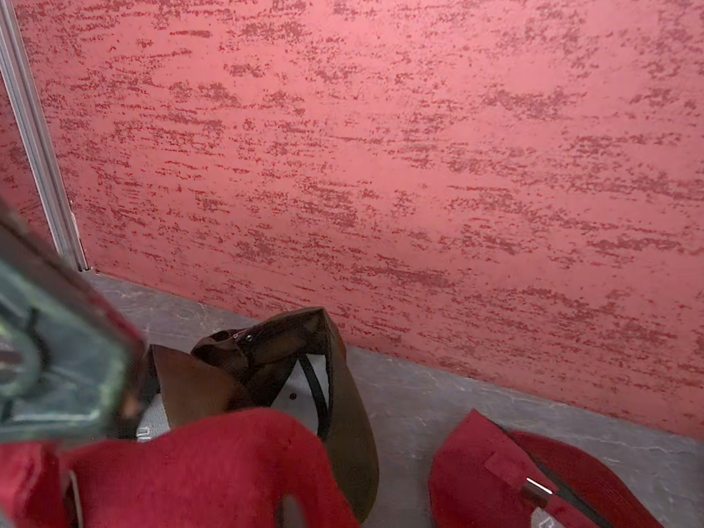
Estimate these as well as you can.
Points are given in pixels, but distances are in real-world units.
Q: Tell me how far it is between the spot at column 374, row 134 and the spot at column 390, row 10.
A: From the spot at column 374, row 134 to the spot at column 390, row 10 it is 11.0 cm.
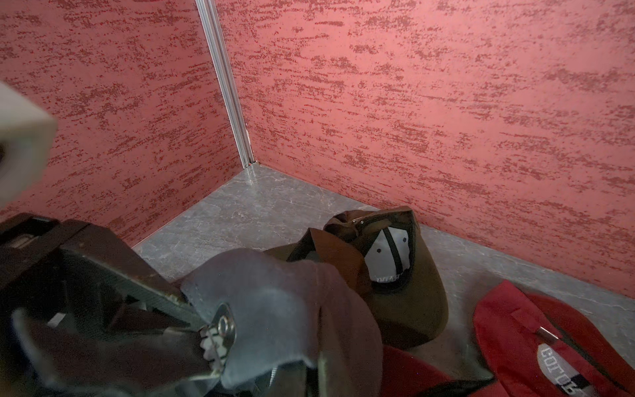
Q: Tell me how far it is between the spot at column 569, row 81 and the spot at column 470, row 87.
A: From the spot at column 569, row 81 to the spot at column 470, row 87 it is 11.1 cm.
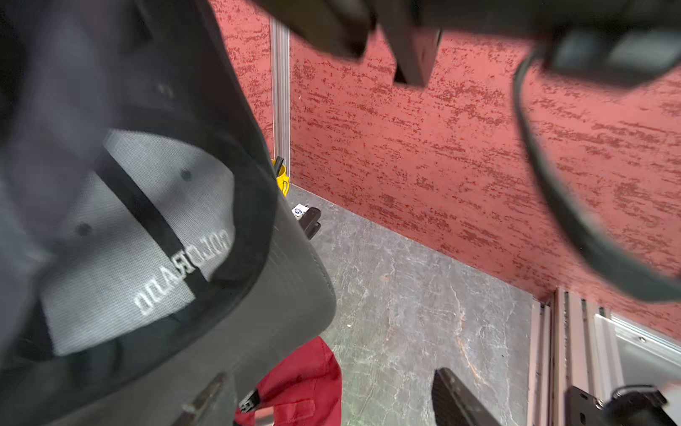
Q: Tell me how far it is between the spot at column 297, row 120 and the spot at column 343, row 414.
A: From the spot at column 297, row 120 to the spot at column 343, row 414 it is 64.3 cm.
